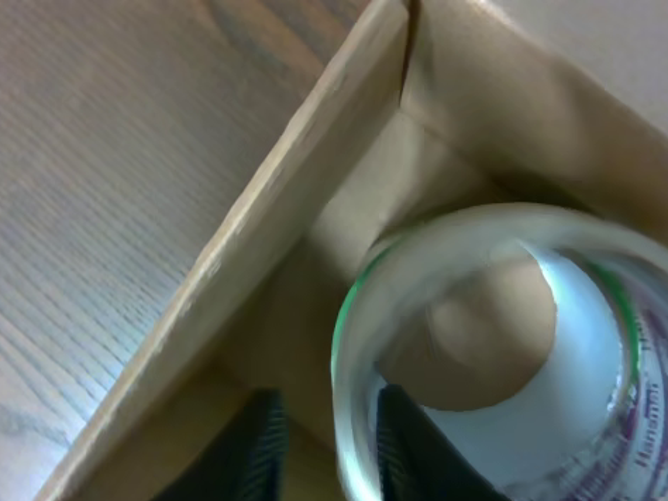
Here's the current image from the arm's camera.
The separation between the fingertips and the box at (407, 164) measures 4.5 inches.
